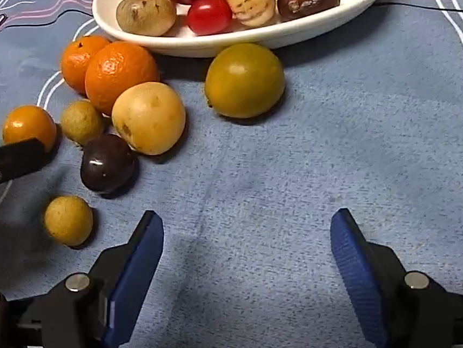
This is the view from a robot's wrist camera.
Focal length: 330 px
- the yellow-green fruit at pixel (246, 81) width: 0.04 metres
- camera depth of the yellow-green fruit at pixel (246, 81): 0.16 metres
